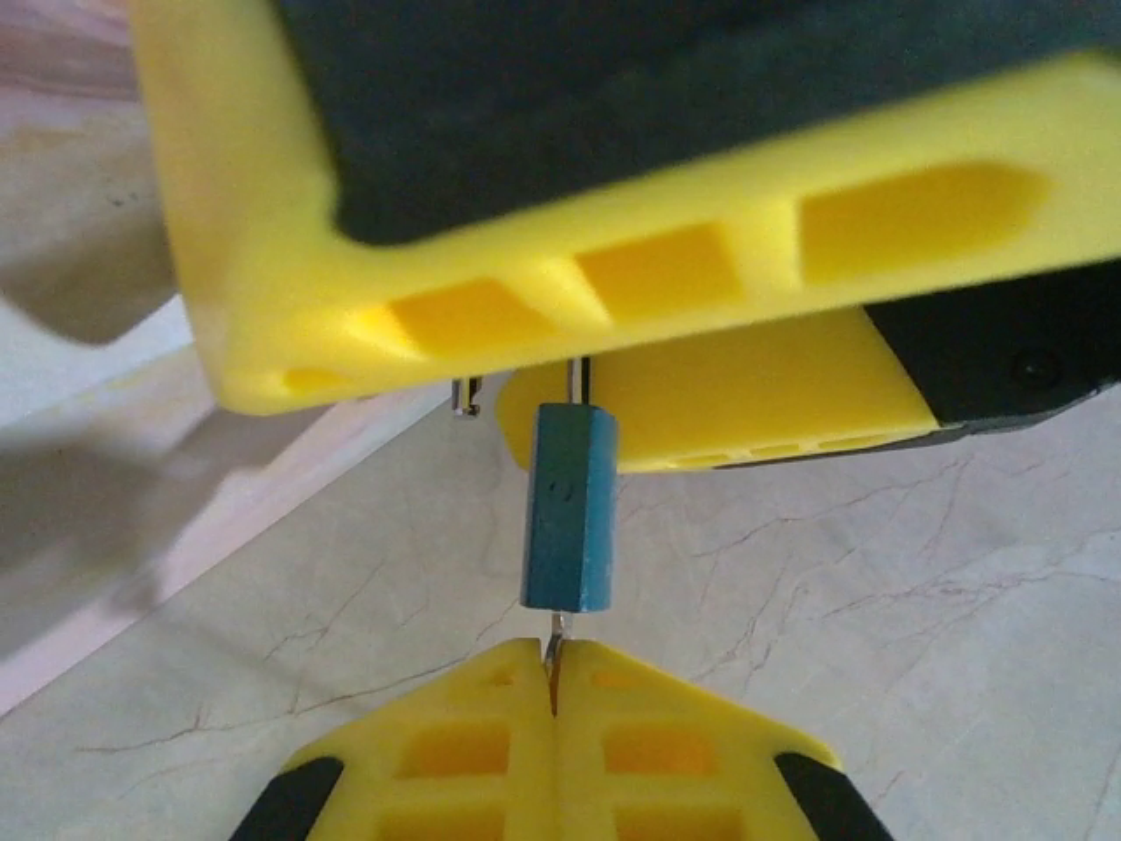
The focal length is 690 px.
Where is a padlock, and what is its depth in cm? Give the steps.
Position in the image: (570, 508)
Opposite edges: (529, 483), (614, 490)
Apparent size = √((614 − 529)² + (490 − 483)²) = 85 px
Actual size ≈ 1.1 cm
Distance = focal length × actual size ÷ apparent size = 690 × 1.1 ÷ 85 = 8.9 cm
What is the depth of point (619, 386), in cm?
10.9
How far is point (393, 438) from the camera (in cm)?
14.7
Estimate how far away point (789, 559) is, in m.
0.162
